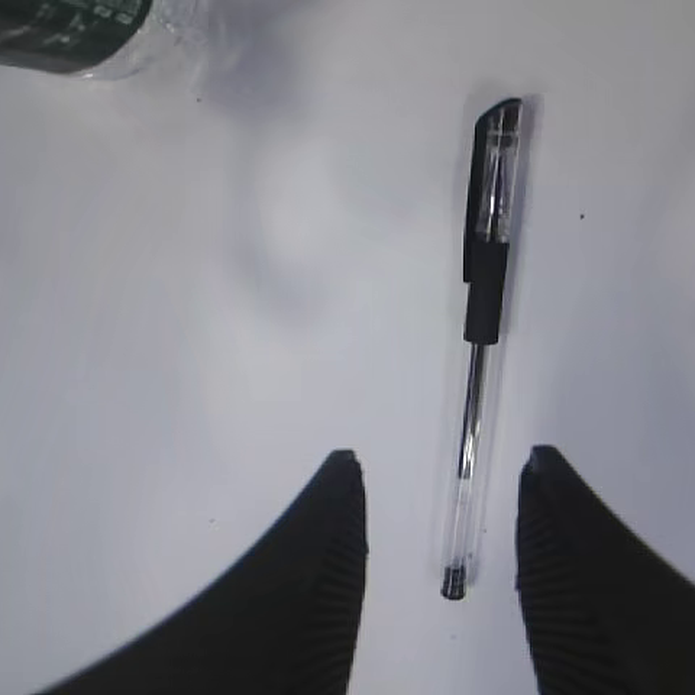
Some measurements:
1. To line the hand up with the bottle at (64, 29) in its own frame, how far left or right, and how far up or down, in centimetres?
Move 8.6 cm to the left and 6.6 cm up.
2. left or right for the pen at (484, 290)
Right, I think.
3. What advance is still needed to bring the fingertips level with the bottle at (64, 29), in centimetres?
About 8.5 cm, forward only.
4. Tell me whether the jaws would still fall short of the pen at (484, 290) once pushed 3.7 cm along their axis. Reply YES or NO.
YES
